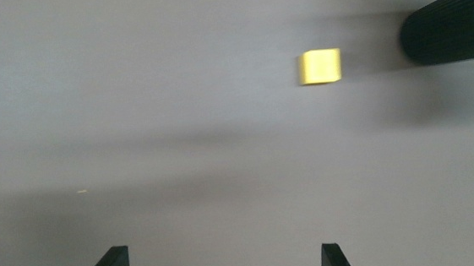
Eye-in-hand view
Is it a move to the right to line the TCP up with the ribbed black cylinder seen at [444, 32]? yes
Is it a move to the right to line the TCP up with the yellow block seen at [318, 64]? yes
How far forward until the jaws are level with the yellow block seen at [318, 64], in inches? 14.3 inches
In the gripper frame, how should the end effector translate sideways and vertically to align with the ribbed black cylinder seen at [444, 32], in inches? right: 11.1 inches; up: 6.3 inches
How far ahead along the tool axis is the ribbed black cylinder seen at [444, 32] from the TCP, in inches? 11.6 inches
